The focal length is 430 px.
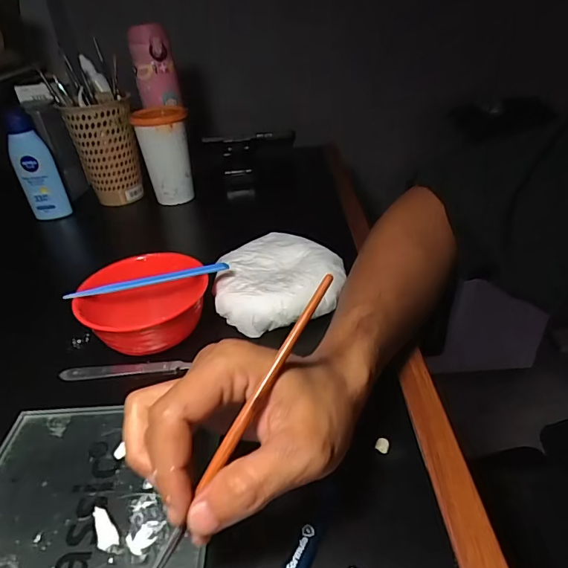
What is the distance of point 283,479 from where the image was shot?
0.194m

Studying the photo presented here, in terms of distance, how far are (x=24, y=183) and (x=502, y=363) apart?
1.321 meters

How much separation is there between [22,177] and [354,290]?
0.517 m

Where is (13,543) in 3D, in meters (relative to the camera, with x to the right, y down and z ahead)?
(-0.150, 0.145, 0.242)

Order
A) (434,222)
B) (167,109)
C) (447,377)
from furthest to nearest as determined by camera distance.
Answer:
(447,377)
(167,109)
(434,222)

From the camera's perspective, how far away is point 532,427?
42.93 inches

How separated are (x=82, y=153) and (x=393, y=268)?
19.50 inches

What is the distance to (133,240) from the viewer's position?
30.55 inches

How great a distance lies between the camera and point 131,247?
30.81 inches

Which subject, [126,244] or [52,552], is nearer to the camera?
[52,552]

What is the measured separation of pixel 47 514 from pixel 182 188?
1.524 feet

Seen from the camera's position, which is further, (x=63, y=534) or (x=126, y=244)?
(x=126, y=244)

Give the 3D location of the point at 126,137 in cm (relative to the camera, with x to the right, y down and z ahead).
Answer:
(-22.4, -20.8, 61.7)

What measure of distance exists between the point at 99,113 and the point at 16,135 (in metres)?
0.109

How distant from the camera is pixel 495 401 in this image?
1151 millimetres

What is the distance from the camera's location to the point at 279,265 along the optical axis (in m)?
0.419

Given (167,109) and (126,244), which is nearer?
(167,109)

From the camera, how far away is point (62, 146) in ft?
2.134

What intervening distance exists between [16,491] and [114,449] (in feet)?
0.202

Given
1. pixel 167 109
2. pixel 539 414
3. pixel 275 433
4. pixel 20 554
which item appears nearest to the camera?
pixel 275 433

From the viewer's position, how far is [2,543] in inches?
9.54

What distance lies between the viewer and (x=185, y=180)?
24.94 inches

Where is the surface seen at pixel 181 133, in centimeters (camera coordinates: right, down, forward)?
(-14.1, -20.6, 59.5)
